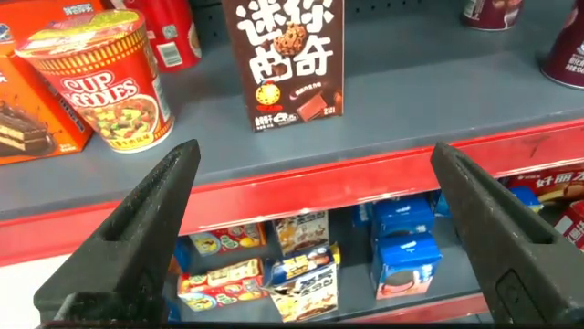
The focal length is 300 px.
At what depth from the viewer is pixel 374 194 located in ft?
0.89

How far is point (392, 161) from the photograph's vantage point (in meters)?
0.26

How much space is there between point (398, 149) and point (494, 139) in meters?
0.09

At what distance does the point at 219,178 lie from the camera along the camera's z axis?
25.4 centimetres

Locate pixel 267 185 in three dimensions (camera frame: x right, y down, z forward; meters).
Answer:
(-0.020, 0.016, 0.256)

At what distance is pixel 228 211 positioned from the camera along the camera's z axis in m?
0.26

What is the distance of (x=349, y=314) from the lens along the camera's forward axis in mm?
556

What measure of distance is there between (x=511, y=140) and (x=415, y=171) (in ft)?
0.28

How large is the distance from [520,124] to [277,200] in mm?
225

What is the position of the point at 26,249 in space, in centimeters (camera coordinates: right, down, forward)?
(-22.8, 7.1, 25.4)

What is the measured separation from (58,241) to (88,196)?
4.8 cm

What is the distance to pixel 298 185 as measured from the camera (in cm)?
25.9

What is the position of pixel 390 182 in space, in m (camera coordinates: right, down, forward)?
(0.088, 0.013, 0.267)

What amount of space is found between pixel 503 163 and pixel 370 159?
0.404 feet

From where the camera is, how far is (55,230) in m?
0.25

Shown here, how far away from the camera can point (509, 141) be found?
260mm

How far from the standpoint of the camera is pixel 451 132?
0.856 feet

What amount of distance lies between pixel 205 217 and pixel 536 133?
0.978 ft
